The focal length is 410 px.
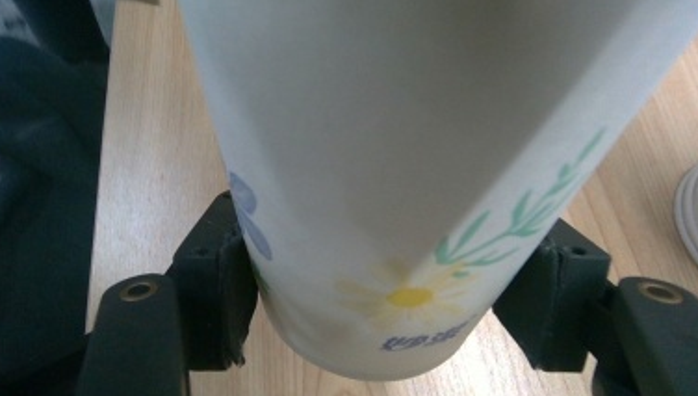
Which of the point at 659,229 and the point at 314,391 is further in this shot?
the point at 659,229

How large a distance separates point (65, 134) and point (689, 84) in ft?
1.14

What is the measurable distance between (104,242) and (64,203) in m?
0.07

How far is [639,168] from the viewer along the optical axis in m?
0.19

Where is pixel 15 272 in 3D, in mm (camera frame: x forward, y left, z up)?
(204, 174, -39)

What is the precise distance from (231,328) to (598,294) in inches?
2.65

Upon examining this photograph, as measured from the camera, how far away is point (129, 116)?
19.4 centimetres

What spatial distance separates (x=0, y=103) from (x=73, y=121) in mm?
42

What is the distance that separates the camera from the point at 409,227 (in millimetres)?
51

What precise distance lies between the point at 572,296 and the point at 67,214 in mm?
244

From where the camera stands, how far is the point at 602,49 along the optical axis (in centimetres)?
3.5

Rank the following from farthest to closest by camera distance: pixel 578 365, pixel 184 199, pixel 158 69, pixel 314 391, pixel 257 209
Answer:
pixel 158 69
pixel 184 199
pixel 314 391
pixel 578 365
pixel 257 209

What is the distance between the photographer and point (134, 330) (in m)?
0.06

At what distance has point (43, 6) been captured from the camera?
364mm

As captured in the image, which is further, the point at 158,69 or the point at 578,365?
the point at 158,69

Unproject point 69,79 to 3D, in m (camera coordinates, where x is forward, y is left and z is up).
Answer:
(0.267, 0.192, 0.082)

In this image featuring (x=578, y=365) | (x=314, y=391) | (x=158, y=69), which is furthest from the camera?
(x=158, y=69)

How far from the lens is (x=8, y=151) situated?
0.22m

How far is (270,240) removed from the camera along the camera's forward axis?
0.200ft

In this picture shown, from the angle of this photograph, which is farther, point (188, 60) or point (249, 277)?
point (188, 60)

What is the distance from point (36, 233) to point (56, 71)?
12.3cm

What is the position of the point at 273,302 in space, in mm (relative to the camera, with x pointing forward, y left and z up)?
(78, 15, -20)

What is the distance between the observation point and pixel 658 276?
177 mm
